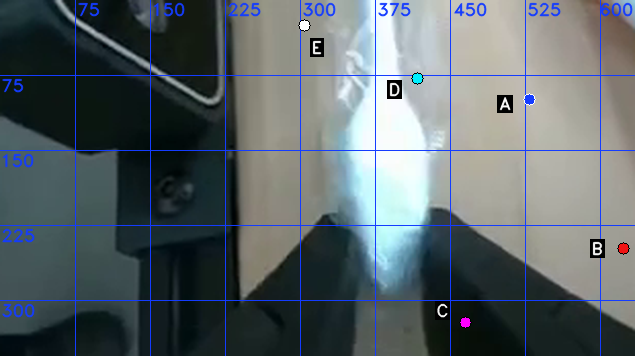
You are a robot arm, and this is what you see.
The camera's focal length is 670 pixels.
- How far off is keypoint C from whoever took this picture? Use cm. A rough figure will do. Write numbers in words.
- nine centimetres
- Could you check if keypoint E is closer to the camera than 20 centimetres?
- yes
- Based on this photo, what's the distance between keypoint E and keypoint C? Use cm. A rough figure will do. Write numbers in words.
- seven centimetres
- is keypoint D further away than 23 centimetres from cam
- no
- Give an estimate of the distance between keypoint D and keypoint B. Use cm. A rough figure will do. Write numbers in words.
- four centimetres
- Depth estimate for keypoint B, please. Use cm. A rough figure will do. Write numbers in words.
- ten centimetres
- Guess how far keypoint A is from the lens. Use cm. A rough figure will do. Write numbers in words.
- twelve centimetres
